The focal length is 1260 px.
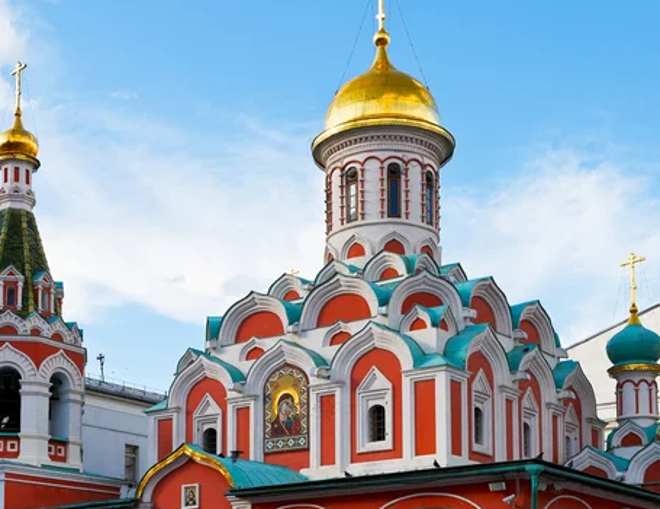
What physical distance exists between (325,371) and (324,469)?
1538mm

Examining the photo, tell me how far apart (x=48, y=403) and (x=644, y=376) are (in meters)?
11.2

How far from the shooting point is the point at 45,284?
23.6 metres

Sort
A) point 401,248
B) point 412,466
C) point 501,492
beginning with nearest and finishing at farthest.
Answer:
point 501,492 < point 412,466 < point 401,248

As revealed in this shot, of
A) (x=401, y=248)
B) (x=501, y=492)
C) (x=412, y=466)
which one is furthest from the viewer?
(x=401, y=248)

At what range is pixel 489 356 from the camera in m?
20.4

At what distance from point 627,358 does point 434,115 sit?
19.5 feet

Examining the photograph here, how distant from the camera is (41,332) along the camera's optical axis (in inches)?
911

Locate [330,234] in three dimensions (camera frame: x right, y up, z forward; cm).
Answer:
(0, 38, 2390)

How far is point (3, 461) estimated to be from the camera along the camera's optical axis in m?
21.9

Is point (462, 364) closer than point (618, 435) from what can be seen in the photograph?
Yes

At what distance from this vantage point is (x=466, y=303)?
21361 mm

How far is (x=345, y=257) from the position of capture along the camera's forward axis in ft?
76.5

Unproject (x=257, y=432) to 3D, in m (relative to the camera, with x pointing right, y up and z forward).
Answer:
(-1.21, -2.97, 20.97)

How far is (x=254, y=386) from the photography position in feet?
69.6

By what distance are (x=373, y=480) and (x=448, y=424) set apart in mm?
2506

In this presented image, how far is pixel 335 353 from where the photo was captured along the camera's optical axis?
20.5m

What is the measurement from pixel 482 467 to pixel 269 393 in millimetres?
6081

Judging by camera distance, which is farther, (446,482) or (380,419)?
(380,419)

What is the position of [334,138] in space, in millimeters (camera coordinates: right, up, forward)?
(81, 2180, 23797)

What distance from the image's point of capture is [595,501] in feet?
58.0

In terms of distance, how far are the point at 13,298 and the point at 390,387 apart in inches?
309
